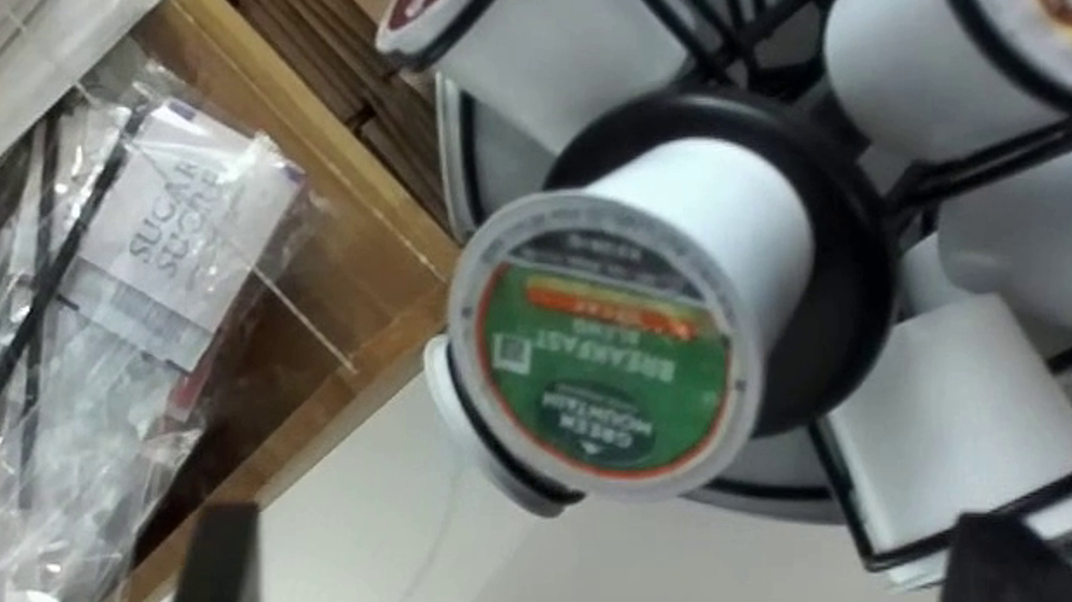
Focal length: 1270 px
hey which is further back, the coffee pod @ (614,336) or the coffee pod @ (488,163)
the coffee pod @ (488,163)
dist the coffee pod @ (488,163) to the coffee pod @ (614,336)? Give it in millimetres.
89 millimeters
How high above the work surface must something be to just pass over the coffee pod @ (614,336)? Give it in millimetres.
384 millimeters
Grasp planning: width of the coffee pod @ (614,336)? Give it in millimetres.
47 millimeters
